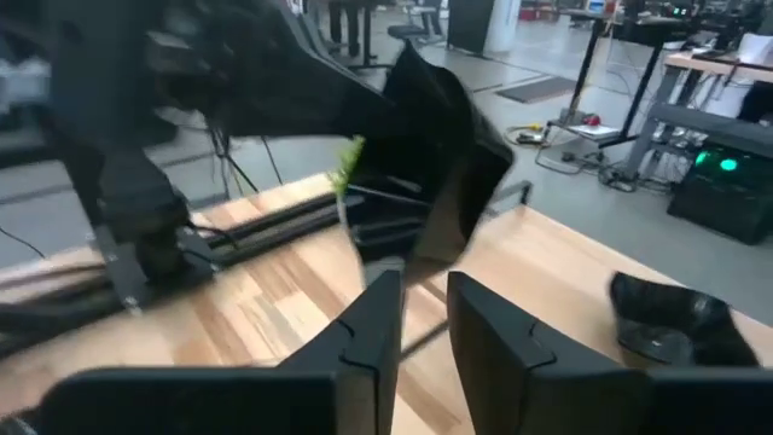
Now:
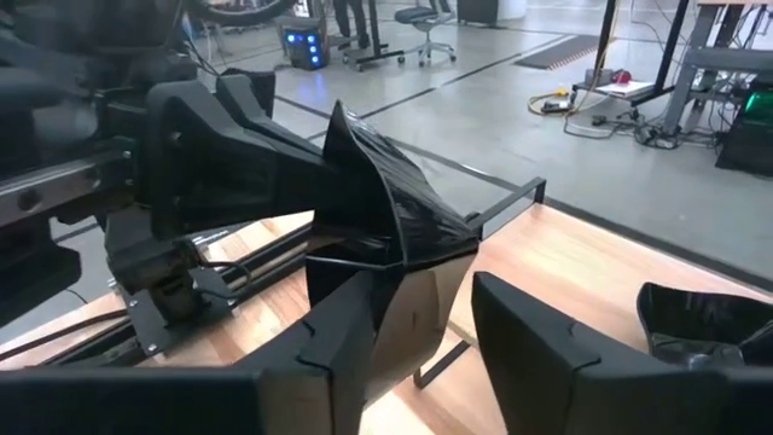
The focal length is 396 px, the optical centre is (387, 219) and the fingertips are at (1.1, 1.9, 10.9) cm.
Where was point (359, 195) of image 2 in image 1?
[407, 132]
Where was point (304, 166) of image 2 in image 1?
[369, 93]
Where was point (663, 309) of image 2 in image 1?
[630, 297]
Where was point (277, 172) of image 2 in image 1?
[344, 93]
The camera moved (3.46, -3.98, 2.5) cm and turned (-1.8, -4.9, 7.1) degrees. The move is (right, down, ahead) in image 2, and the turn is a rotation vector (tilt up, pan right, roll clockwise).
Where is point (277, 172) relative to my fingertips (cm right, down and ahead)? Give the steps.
Same point in image 1: (344, 93)
Lens distortion: small
With the camera's turn undone = (344, 93) rotated by (1.8, 4.9, -7.1) degrees = (362, 84)
Disparity in y = 84 − 172 = -88 px
Pixels from centre = 84 − 219 = -135 px
Depth = (focal length × move down − pixels from centre × move ahead) ÷ disparity = (396 × (-3.98) − (-135) × 2.5) ÷ (-88) = (-1576.08 − (-337.5)) ÷ (-88) = -1238.58 ÷ (-88) = 14.1 cm
Right of the camera = (x − centre x) × depth ÷ focal length = (277 − 387) × 14.1 ÷ 396 = -3.9 cm
Down from the camera = (y − centre y) × depth ÷ focal length = (172 − 219) × 14.1 ÷ 396 = -1.7 cm
Offset = (right, down, depth) − fingertips = (-3.9, -1.7, 14.1) − (1.1, 1.9, 10.9) = (-5.0, -3.6, 3.2) cm
If I closed now, would that point be between the fingertips? no
